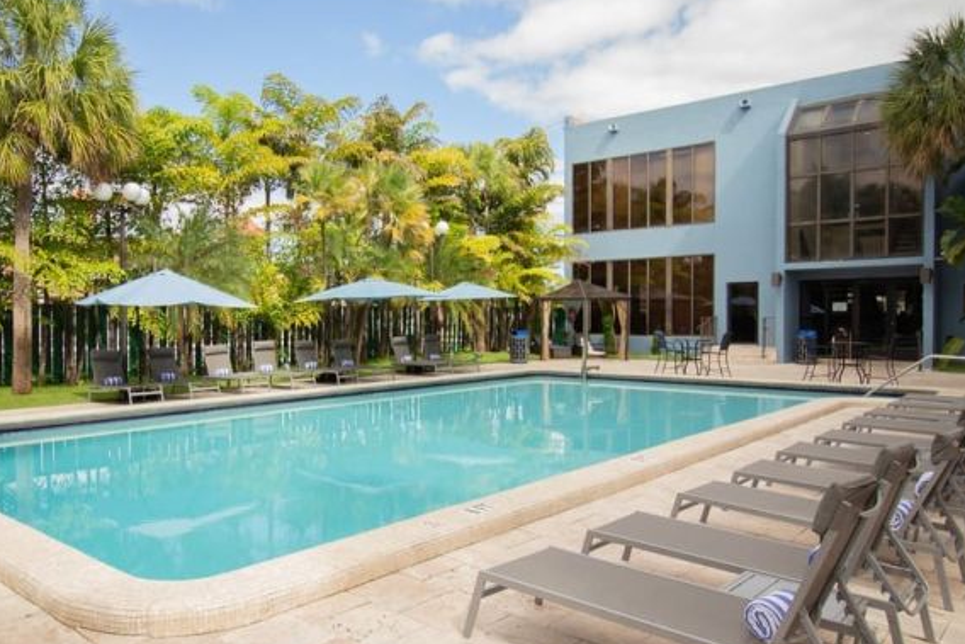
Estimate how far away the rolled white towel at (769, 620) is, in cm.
259.2
